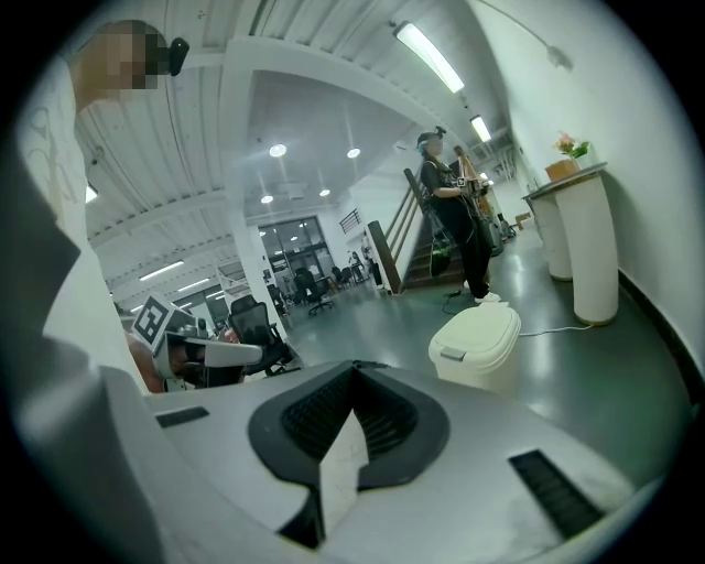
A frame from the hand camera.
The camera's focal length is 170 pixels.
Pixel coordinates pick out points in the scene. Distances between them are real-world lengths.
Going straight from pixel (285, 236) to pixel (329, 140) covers 4.1 m.
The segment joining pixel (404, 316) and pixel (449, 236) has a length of 1.0 m.
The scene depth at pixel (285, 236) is 6.6 m.
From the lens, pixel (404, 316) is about 1.8 m away.
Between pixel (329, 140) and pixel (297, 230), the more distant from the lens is pixel (297, 230).
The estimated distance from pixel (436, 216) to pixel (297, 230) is 6.5 m.
